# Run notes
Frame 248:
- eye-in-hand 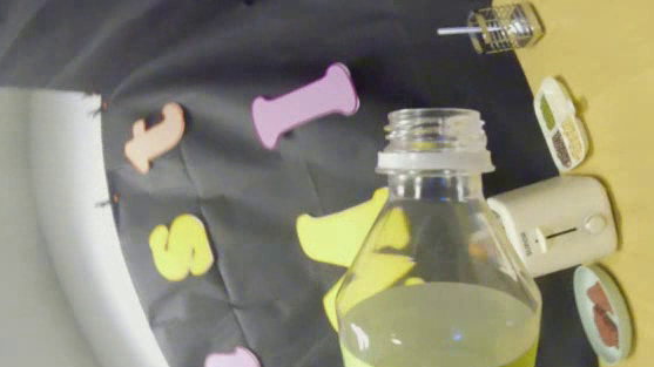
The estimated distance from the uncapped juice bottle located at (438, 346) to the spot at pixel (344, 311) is 30 millimetres.
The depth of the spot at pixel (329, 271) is 893 millimetres.
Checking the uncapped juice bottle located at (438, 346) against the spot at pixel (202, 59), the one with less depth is the uncapped juice bottle located at (438, 346).
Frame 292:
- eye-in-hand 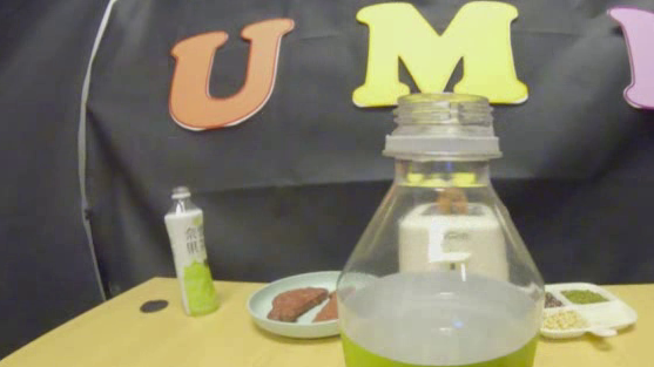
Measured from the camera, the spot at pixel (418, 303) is 88 millimetres away.
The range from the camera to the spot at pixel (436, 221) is 98 millimetres.
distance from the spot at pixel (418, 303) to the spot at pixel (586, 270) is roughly 672 millimetres
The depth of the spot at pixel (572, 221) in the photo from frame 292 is 580 millimetres.
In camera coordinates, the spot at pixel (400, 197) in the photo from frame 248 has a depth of 104 millimetres.
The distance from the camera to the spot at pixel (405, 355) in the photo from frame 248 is 83 millimetres.
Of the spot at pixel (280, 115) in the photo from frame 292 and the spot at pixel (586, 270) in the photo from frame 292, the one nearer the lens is the spot at pixel (586, 270) in the photo from frame 292.
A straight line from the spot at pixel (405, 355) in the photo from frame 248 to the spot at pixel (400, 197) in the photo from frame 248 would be 49 millimetres long.
